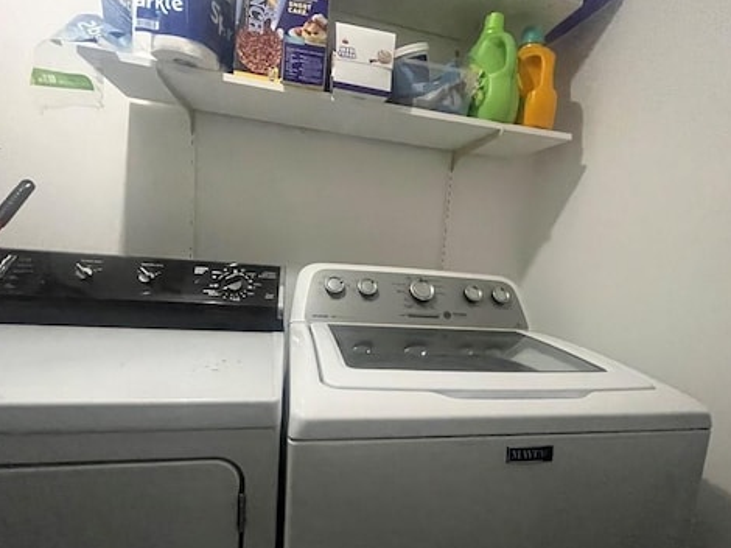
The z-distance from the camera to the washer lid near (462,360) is 0.997 meters.
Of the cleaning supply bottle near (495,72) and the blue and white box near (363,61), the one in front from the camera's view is the blue and white box.
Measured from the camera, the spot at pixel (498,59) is 1.214 meters away.
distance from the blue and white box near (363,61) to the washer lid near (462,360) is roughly 0.576 meters
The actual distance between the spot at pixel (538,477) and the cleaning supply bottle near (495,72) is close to 0.874 meters.
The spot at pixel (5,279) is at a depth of 0.986 meters.
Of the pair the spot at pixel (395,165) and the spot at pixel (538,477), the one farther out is the spot at pixel (395,165).
